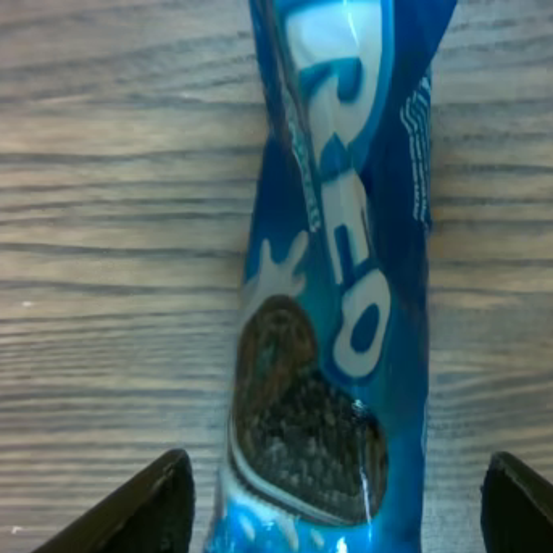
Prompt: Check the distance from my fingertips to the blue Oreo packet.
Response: 1.8 cm

